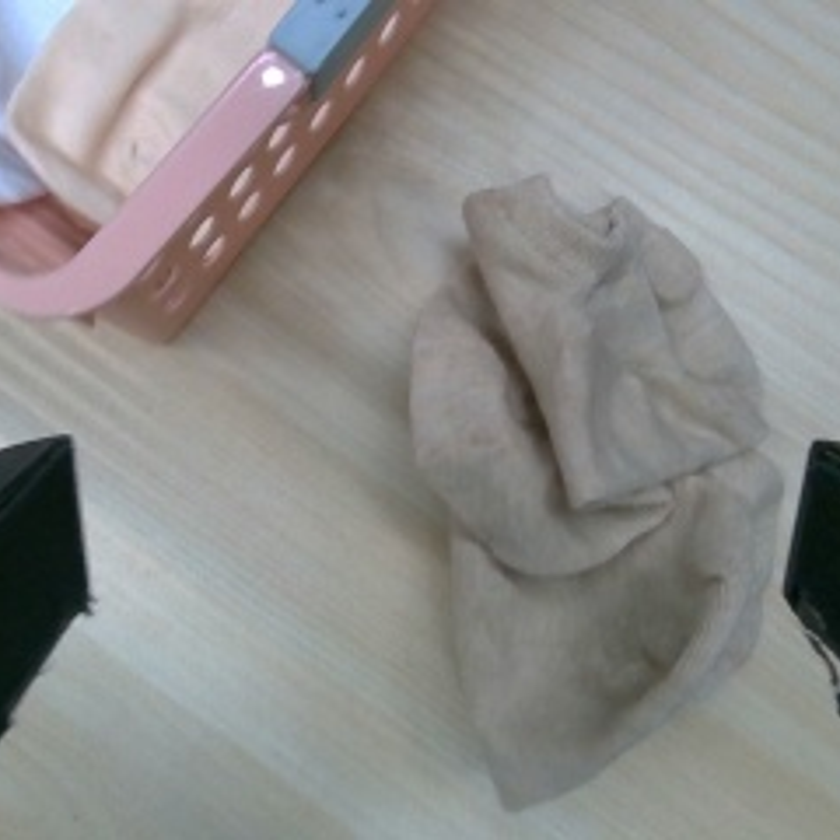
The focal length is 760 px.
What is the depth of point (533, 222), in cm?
19.5
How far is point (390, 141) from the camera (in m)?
0.221
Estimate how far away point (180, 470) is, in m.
0.213
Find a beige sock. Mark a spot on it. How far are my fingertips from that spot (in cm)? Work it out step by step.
Where the fingertips would meet: pixel (426, 464), depth ≈ 11.2 cm
Beige sock: pixel (586, 376), depth ≈ 18.7 cm
Ahead = object depth − fingertip depth = 18.7 − 11.2 = 7.5 cm
Right of the fingertips ≈ 4.5 cm
Down from the fingertips ≈ -1.7 cm
Total distance = √(ahead² + right² + down²) = √(7.5² + 4.5² + (-1.7)²) = 8.9 cm
